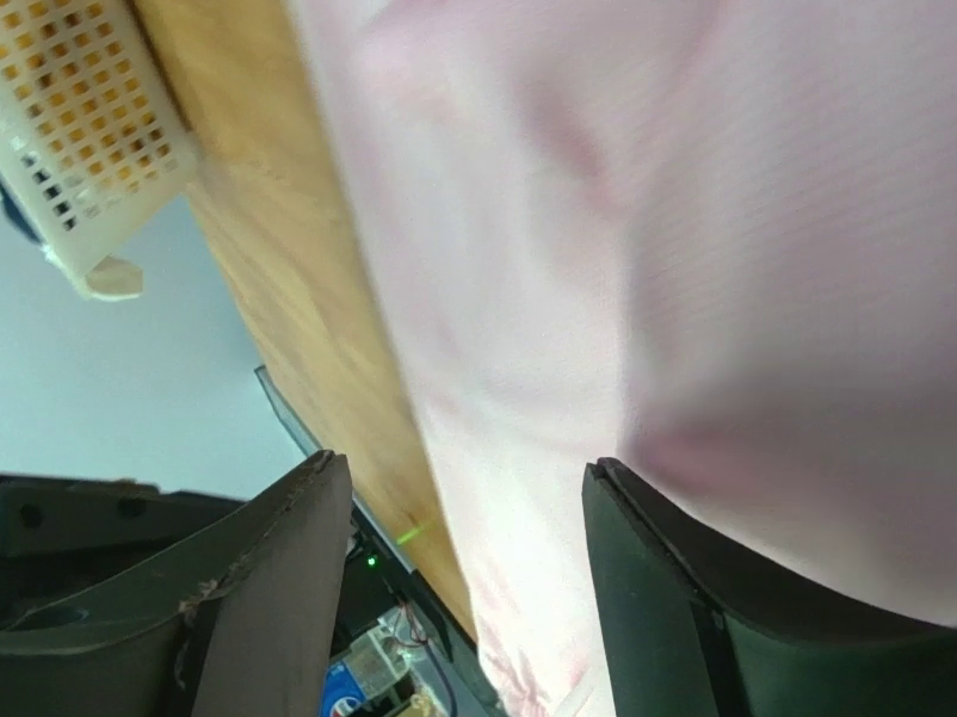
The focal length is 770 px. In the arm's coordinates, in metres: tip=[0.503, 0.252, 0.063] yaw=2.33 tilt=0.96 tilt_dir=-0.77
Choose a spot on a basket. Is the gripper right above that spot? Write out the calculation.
Basket: at (12, 16)
Where the gripper would land: (644, 345)
Gap right in the image ≈ -0.373 m
Gap up in the image ≈ -0.064 m, after correcting for the viewing angle (in raw pixels, the point is above the landing spot)
Image right, in the arm's axes = (cos(yaw), sin(yaw)) = (cos(2.33), sin(2.33)) = (-0.688, 0.725)
Image up, in the arm's axes = (-sin(yaw), cos(yaw)) = (-0.725, -0.688)
Move = gap right × image right + gap up × image up = -0.373 × (-0.688, 0.725) + (-0.064) × (-0.725, -0.688) = (0.303, -0.226) m
Target = tip + move = (0.503, 0.252) + (0.303, -0.226) = (0.806, 0.026) m
Distance to move = √(0.303² + (-0.226)²) = 0.378 m
Lined up (within 0.02 m)? 0.378 ≥ 0.02, so no
